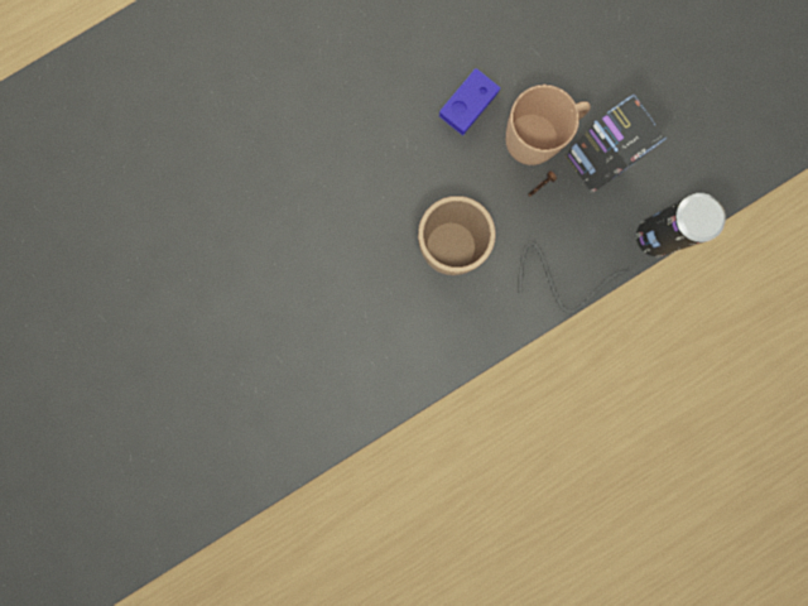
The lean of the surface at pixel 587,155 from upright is 0°.
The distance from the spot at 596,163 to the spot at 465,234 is 7 in.
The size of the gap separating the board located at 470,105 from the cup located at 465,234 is 4 in.
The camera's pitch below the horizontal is 86°.
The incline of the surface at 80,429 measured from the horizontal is 0°.
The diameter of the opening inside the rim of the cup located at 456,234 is 3 in.
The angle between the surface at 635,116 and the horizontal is 0°.
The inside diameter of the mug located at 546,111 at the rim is 3 in.
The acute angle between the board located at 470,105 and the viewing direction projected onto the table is 38°.
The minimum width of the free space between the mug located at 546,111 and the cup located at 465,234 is 4 in.
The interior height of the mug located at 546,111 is 3 in.
